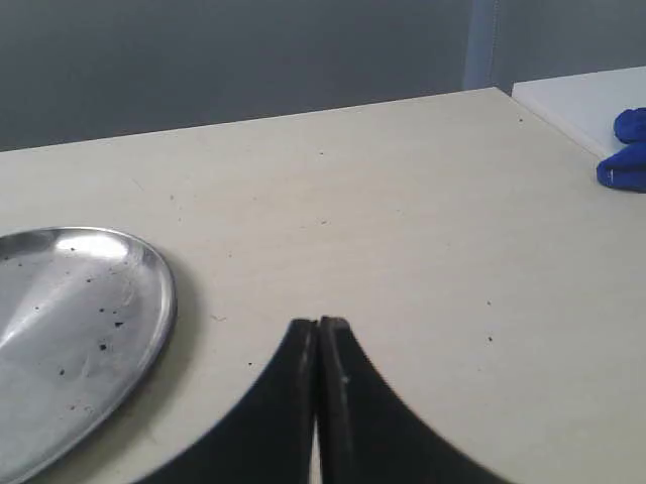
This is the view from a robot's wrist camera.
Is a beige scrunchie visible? No
is there a steel plate here Yes
